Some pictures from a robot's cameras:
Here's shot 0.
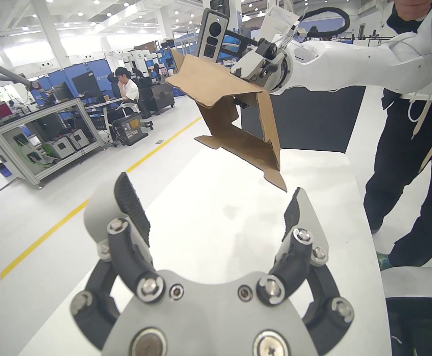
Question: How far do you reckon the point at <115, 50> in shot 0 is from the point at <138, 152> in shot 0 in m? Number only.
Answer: 5.70

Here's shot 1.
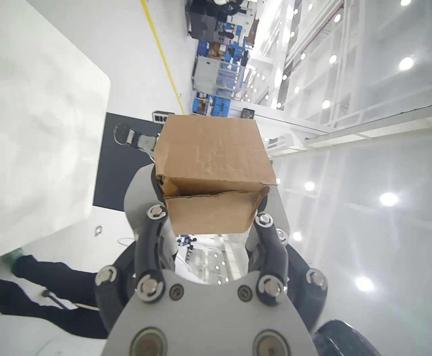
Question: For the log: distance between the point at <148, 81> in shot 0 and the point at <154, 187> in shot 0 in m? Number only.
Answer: 3.54

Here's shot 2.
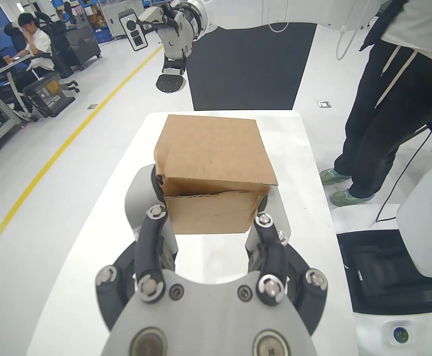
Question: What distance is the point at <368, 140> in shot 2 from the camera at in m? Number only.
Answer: 0.69

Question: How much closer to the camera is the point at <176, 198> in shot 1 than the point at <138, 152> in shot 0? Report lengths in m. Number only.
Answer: 2.43

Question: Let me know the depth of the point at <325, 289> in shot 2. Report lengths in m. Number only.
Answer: 0.07

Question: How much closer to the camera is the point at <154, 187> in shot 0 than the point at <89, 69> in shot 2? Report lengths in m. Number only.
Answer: 1.49

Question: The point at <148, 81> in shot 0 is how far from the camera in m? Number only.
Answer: 3.96

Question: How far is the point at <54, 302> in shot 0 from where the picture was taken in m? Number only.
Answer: 0.94

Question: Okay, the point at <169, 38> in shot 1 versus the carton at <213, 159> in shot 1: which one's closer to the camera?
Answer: carton at <213, 159> in shot 1

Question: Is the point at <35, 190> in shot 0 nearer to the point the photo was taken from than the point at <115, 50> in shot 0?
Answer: yep

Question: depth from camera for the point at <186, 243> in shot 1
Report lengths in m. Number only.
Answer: 7.18

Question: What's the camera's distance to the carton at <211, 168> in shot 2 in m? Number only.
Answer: 0.10

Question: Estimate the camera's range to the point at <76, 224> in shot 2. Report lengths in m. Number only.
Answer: 1.14

